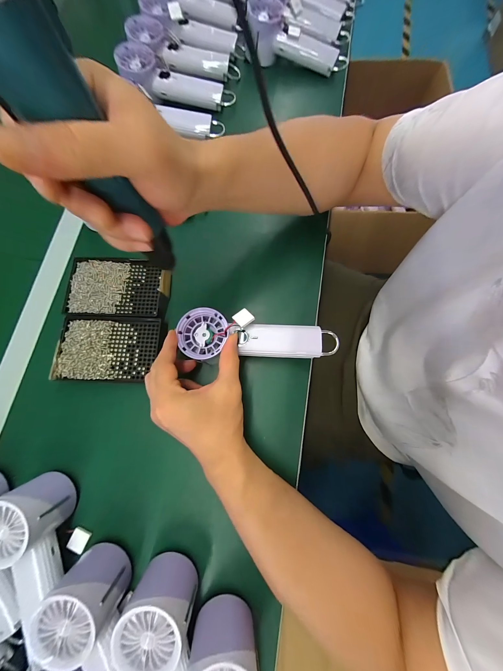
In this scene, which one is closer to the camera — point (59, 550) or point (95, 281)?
point (59, 550)

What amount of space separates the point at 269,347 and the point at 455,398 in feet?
0.678

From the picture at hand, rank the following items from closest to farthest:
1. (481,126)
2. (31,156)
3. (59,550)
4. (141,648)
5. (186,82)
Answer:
(31,156) < (481,126) < (141,648) < (59,550) < (186,82)

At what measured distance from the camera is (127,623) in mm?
212

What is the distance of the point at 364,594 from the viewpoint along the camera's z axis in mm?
217

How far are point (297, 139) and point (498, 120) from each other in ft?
0.557

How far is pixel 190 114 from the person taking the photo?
398 millimetres

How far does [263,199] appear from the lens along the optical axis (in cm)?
24.6

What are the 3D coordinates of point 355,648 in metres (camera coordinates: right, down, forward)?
(0.088, 0.267, 0.197)

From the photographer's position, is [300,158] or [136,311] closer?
[300,158]

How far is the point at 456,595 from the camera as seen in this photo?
0.187 meters

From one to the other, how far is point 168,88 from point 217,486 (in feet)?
2.026

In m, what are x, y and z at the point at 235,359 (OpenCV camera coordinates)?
(-0.017, 0.026, 0.257)

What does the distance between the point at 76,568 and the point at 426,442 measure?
1.346 feet

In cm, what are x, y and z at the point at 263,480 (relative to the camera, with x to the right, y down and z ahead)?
(1.3, 14.9, 23.7)

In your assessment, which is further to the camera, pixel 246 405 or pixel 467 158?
pixel 246 405

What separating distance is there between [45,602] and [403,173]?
0.538 metres

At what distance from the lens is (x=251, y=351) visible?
286 millimetres

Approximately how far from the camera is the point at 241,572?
11.30 inches

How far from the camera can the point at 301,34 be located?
418 millimetres

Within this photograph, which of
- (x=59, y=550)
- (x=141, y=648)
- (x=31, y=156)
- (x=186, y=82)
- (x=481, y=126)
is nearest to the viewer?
(x=31, y=156)

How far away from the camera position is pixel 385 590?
0.223 meters

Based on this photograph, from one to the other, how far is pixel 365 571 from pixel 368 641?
44 millimetres
